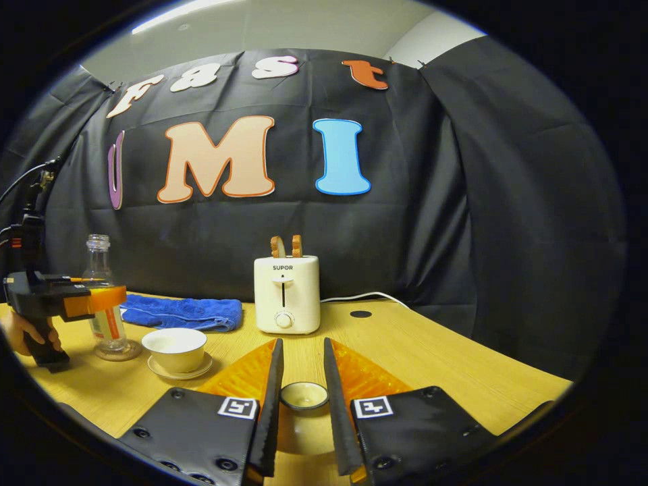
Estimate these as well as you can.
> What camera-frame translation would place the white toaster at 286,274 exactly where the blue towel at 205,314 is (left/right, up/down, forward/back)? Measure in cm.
Left by 18.4 cm; down by 11.2 cm; forward by 3.4 cm.
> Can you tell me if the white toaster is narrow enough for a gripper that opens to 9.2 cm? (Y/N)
N.
